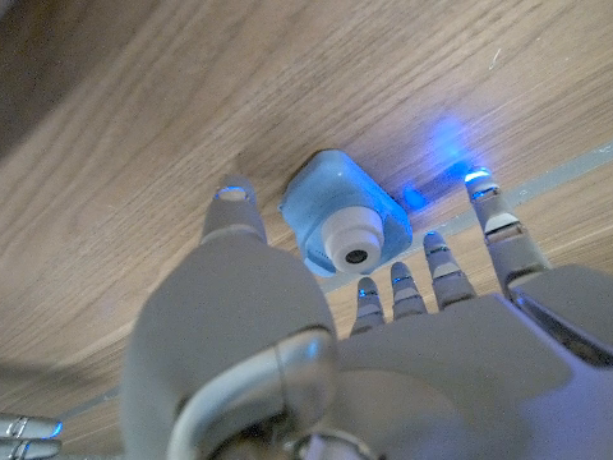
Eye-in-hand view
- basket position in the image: can't see any basket
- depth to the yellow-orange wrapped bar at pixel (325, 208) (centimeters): can't see any yellow-orange wrapped bar
